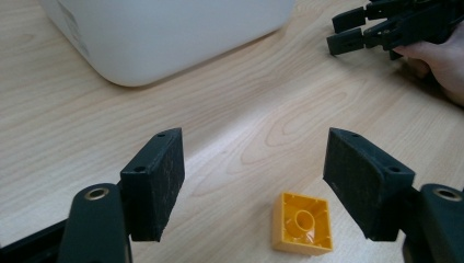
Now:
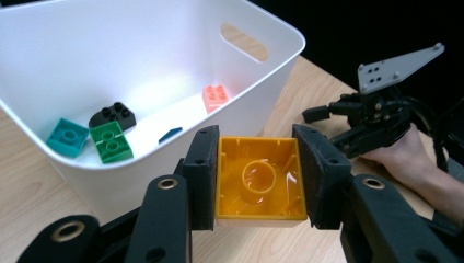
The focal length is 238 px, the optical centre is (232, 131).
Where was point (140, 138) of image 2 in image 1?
hidden
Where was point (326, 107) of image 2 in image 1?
[363, 11]
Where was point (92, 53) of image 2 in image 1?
out of view
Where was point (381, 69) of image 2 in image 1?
out of view
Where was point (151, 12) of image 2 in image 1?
out of view
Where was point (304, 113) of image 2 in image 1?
[336, 17]
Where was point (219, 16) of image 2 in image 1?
out of view
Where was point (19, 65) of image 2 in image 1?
out of view
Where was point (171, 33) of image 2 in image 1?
out of view
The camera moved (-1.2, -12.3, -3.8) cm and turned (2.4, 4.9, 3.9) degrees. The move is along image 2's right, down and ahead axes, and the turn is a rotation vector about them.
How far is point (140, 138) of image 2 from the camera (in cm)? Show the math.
Match in image 1: hidden, so can't triangulate
Depth by eye ≈ 30.4 cm
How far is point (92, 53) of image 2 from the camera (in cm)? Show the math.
Match in image 1: out of view, so can't triangulate
Depth by eye ≈ 25.6 cm
